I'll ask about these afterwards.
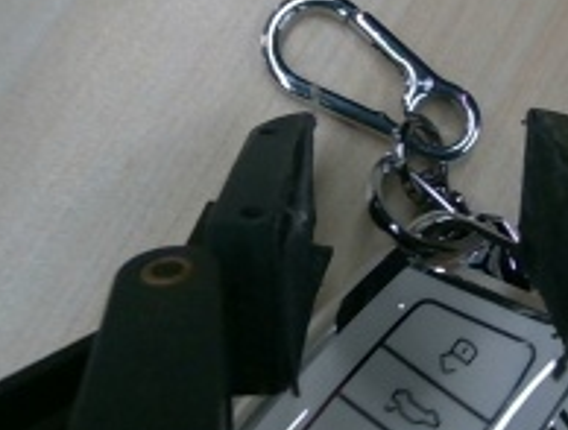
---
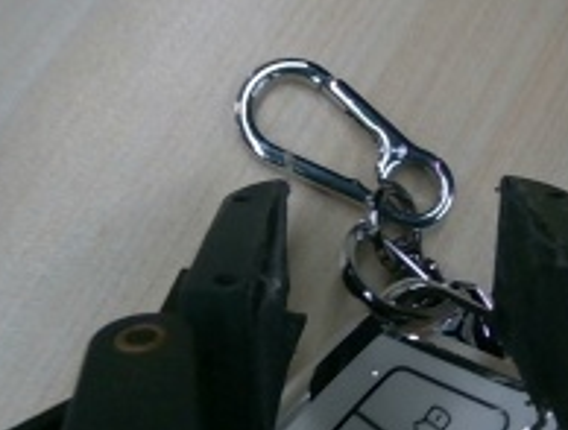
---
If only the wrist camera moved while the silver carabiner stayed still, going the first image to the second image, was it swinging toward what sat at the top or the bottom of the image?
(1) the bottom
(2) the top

2

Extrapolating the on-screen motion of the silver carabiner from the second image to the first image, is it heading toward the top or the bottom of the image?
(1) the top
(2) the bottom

1

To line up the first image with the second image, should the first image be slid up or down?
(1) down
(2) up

1

